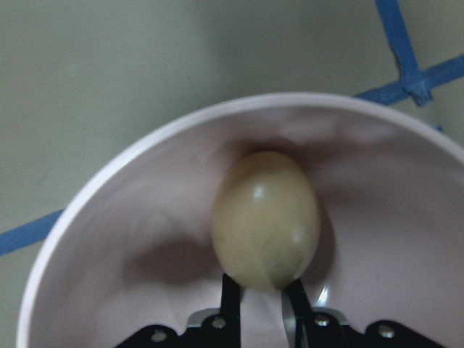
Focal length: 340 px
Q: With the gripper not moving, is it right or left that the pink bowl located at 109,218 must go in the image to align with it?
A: right
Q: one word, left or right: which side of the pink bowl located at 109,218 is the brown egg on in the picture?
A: right
